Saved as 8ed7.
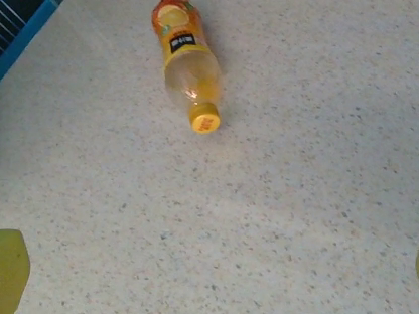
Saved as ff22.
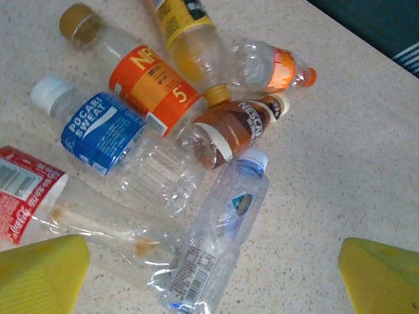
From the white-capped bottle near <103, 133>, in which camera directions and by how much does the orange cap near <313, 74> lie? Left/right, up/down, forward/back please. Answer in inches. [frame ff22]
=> right 9.4 / up 4.1 / forward 6.9
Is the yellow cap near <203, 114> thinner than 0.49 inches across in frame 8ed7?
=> Nope
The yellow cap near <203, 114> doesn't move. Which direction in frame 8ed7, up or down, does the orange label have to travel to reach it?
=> down
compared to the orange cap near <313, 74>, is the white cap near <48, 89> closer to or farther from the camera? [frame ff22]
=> closer
